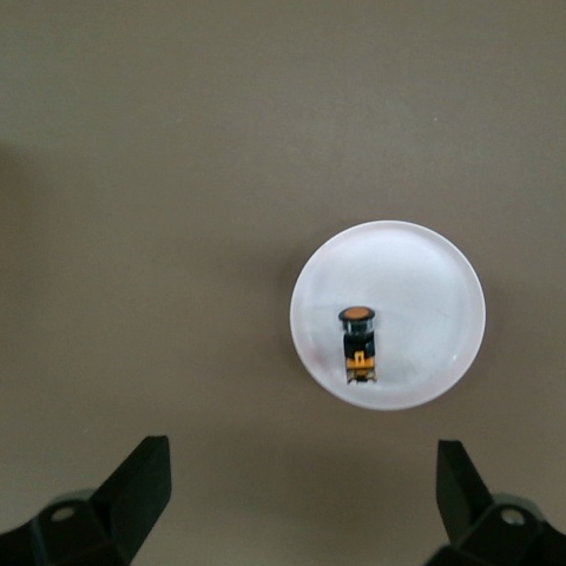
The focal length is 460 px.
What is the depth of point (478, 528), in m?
0.10
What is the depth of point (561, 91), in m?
0.40
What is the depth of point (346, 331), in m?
0.43
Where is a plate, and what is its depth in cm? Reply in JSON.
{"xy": [396, 268], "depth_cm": 42.8}
